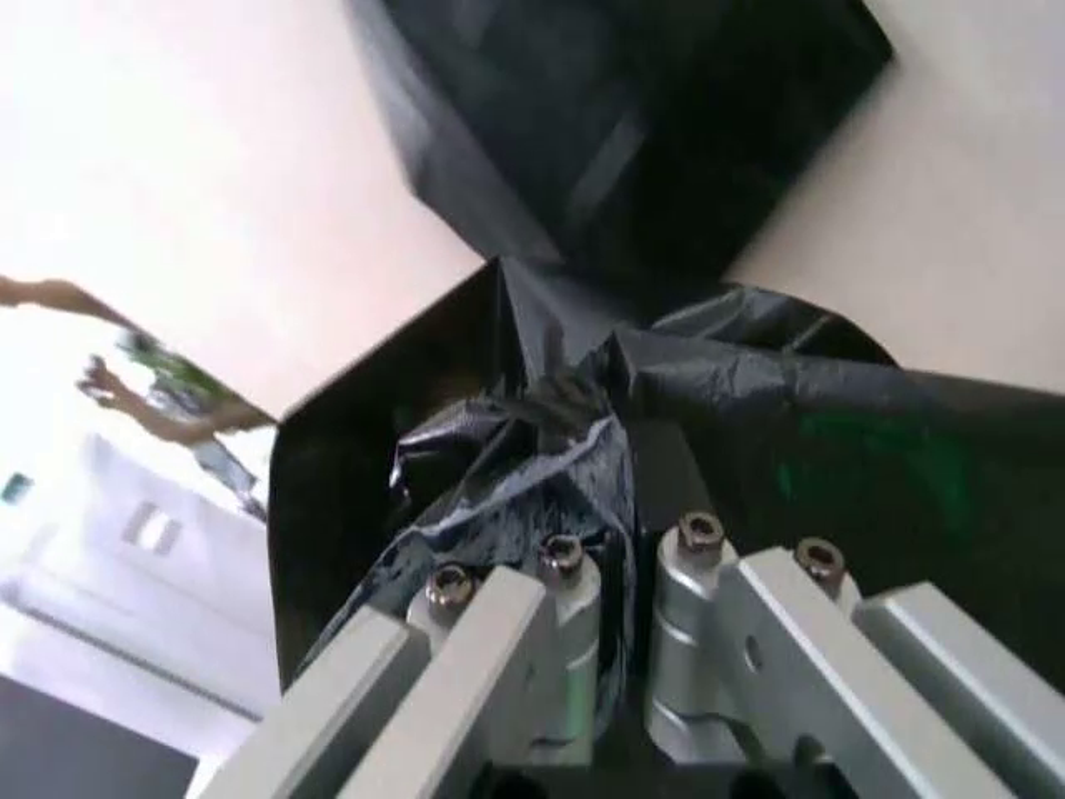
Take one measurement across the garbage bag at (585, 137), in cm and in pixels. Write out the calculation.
Physical size: about 33.2 cm
Opposite edges: (393, 137), (827, 137)
Size in the image = 827 - 393 = 434 px
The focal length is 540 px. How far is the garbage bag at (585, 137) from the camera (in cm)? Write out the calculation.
Distance = focal length * physical size / size in the image = 540 * 33.2 / 434 = 41.3 cm
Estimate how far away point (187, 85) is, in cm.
47.9
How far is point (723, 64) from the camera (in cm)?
34.9
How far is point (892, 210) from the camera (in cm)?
42.3
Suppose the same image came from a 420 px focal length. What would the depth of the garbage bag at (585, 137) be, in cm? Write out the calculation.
Distance = focal length * physical size / size in the image = 420 * 33.2 / 434 = 32.1 cm
